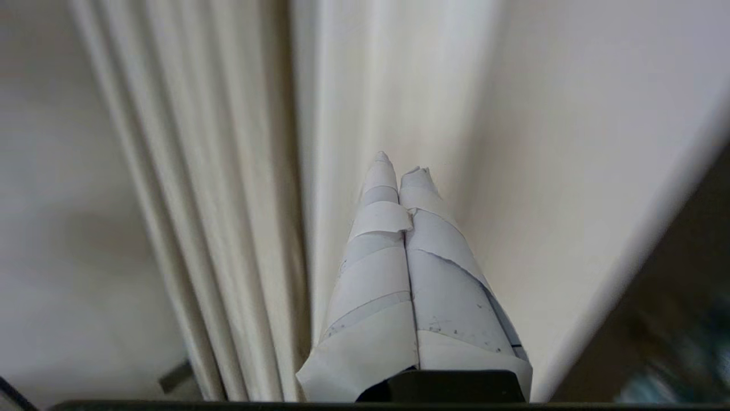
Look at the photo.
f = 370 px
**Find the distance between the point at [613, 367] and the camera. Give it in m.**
around 0.596 m

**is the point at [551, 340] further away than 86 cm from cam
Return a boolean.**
false

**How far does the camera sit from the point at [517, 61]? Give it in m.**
around 0.372 m

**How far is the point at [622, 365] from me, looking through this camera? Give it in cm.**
around 58.4 cm

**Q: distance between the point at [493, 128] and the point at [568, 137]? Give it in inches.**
around 3.1 in

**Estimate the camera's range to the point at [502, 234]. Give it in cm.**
around 49.2 cm

